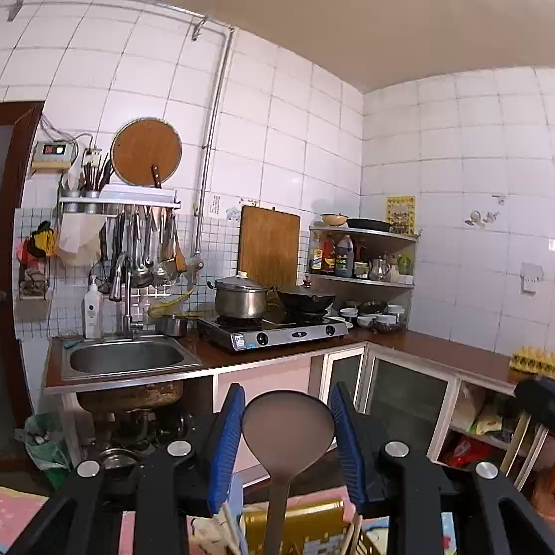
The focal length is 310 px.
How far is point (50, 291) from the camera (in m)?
1.099
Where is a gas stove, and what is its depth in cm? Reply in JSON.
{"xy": [235, 335], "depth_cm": 122.0}
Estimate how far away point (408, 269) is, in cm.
198.9
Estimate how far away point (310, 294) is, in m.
1.534
